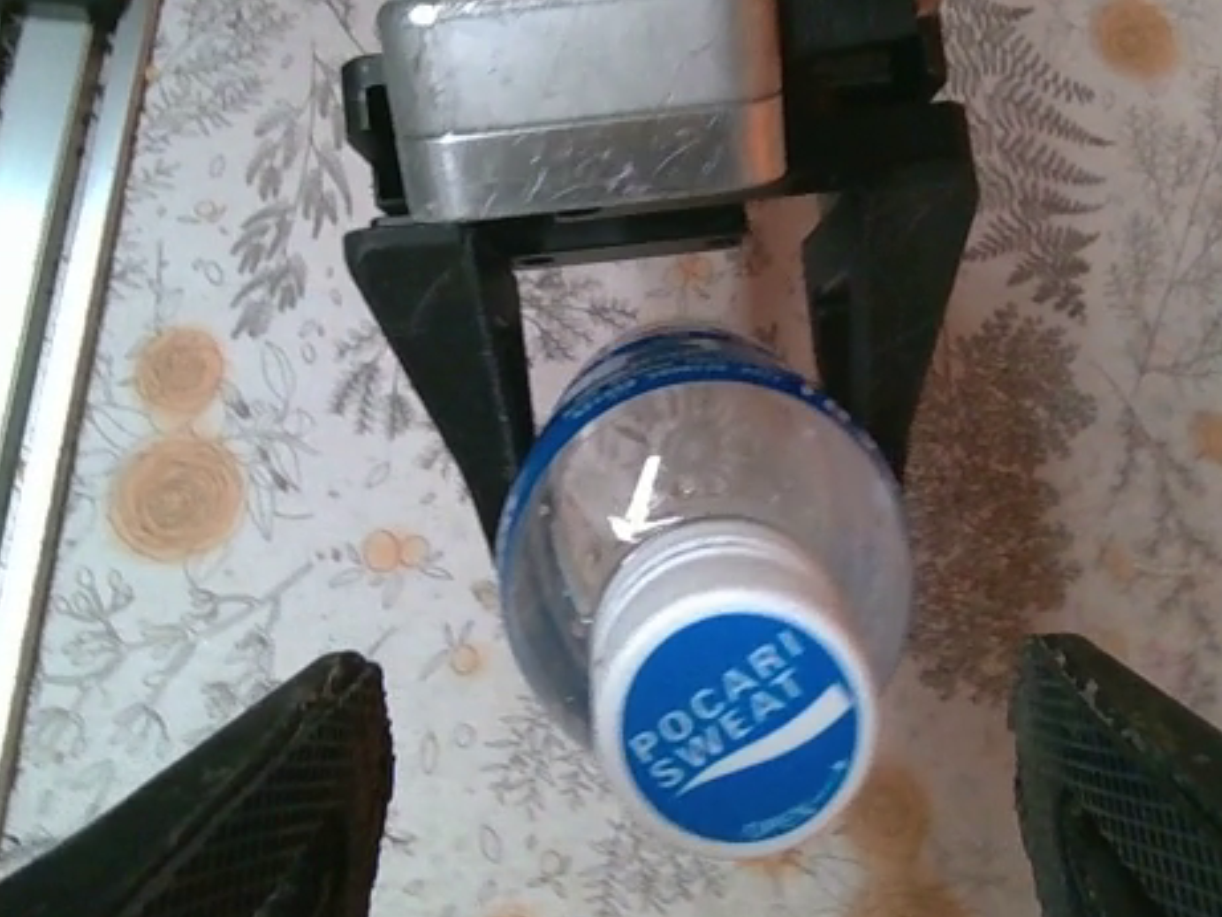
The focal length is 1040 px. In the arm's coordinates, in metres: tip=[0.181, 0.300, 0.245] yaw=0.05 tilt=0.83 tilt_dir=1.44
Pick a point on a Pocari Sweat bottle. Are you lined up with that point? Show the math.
Pocari Sweat bottle: at (706, 573)
Where the gripper would land, going straight down: (689, 693)
Error right in the image ~ 0.002 m
Error up in the image ~ 0.012 m
Image right, in the arm's axes = (cos(yaw), sin(yaw)) = (cos(0.05), sin(0.05)) = (0.999, 0.050)
Image up, in the arm's axes = (-sin(yaw), cos(yaw)) = (-0.050, 0.999)
Move = error right * image right + error up * image up = 0.002 * (0.999, 0.050) + 0.012 * (-0.050, 0.999) = (0.001, 0.012) m
New position = tip + move = (0.181, 0.300) + (0.001, 0.012) = (0.182, 0.312) m
Length of the move = sqrt(0.001**2 + 0.012**2) = 0.012 m
Lined up (within 0.02 m)? 0.012 < 0.02, so yes
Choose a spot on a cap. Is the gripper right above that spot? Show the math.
Cap: at (735, 714)
Where the gripper would land, going straight down: (689, 693)
Error right in the image ~ 0.005 m
Error up in the image ~ -0.001 m
Image right, in the arm's axes = (cos(yaw), sin(yaw)) = (cos(0.05), sin(0.05)) = (0.999, 0.050)
Image up, in the arm's axes = (-sin(yaw), cos(yaw)) = (-0.050, 0.999)
Move = error right * image right + error up * image up = 0.005 * (0.999, 0.050) + (-0.001) * (-0.050, 0.999) = (0.005, -0.001) m
New position = tip + move = (0.181, 0.300) + (0.005, -0.001) = (0.186, 0.299) m
Length of the move = sqrt(0.005**2 + (-0.001)**2) = 0.005 m
Lined up (within 0.02 m)? 0.005 < 0.02, so yes
